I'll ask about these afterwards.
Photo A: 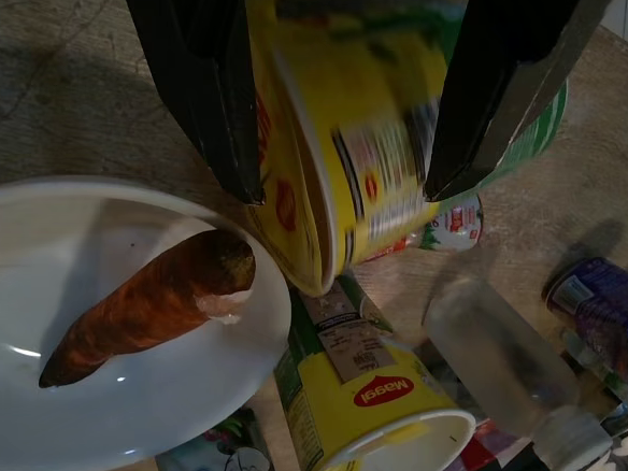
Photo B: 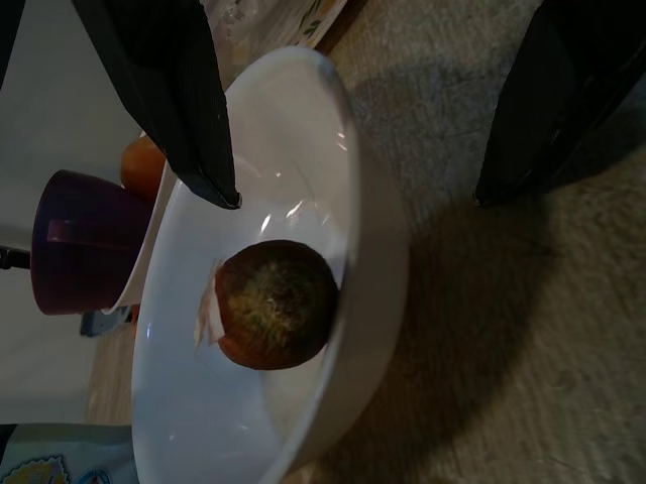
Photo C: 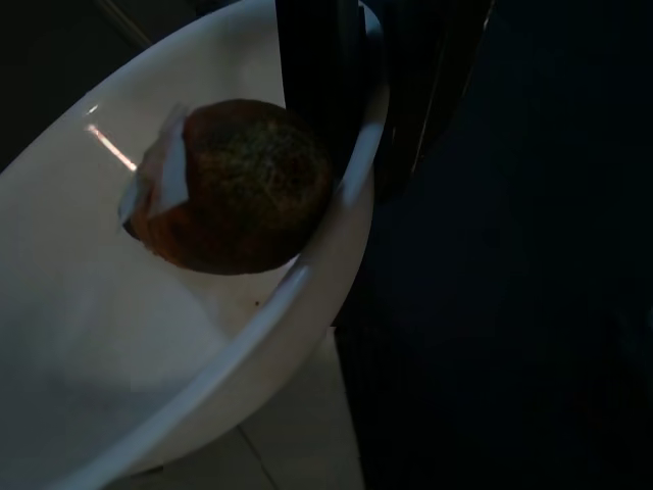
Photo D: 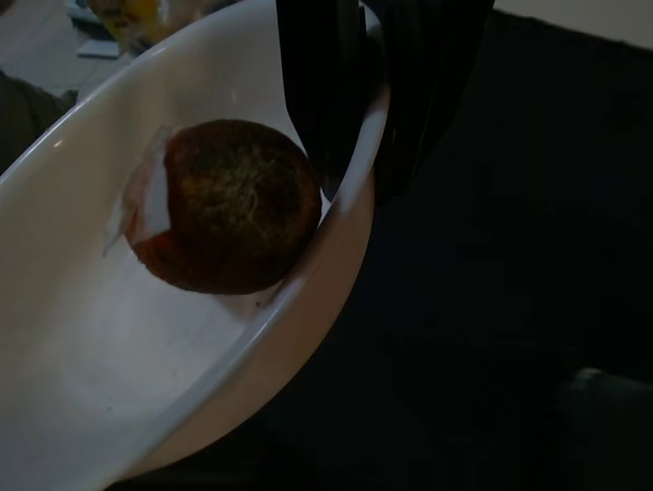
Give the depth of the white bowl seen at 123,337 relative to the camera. approx. 151 millimeters
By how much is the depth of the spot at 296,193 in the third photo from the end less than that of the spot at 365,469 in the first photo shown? 57 millimeters
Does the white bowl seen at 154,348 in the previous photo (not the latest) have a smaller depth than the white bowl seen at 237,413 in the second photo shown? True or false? true
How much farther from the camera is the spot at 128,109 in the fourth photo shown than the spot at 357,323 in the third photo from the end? 83 millimeters
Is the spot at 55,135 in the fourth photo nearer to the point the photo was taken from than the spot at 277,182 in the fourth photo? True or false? false
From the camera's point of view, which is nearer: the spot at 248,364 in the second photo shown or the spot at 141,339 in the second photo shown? the spot at 248,364 in the second photo shown
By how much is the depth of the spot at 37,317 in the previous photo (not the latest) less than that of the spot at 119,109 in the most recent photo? 24 millimeters
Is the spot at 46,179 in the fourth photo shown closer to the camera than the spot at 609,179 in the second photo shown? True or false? false
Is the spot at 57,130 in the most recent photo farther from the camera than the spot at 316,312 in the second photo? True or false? true
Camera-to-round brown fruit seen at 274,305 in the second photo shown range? approx. 77 millimeters
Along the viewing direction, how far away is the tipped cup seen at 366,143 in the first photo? approx. 112 millimeters
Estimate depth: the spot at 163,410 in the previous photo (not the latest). approx. 64 millimeters
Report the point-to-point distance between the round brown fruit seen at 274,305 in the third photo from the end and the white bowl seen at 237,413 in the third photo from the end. approx. 102 millimeters
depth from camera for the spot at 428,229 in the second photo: approx. 128 millimeters
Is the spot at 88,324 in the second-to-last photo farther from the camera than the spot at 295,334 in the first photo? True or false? false
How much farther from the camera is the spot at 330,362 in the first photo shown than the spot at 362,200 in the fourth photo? 129 millimeters
